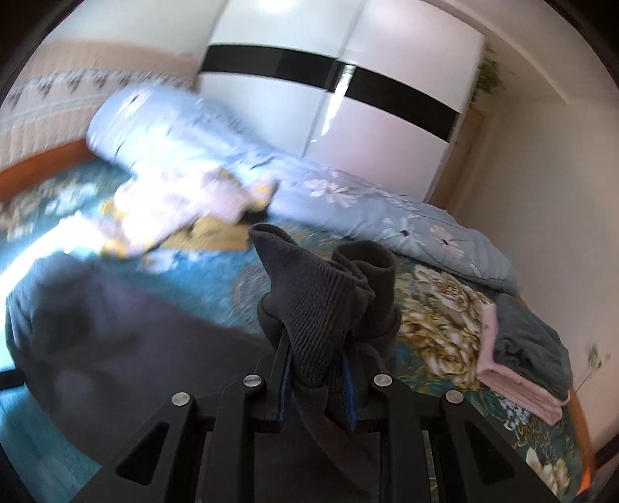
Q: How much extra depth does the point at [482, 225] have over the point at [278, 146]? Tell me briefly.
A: 60.2 cm more distance.
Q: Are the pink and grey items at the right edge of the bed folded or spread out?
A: They are folded and stacked, with the grey one on top of the pink one.
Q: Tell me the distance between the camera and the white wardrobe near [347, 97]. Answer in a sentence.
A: It's 128.7 cm away.
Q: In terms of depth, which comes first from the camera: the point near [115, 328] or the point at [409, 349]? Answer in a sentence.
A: The point near [115, 328] is the nearer one.
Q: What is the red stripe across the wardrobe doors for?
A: The stripe is black, not red.
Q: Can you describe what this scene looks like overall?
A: This is a bedroom seen from above a black gripper, which is holding up part of a dark grey knitted garment over a bed with a teal floral cover. A light blue floral duvet is bunched along the far side of the bed, with other cloth items lying around. Behind the bed is a glossy wardrobe, and there is a pale wall to the right.
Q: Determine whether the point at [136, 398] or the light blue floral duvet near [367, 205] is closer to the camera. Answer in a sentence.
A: The point at [136, 398] is closer to the camera.
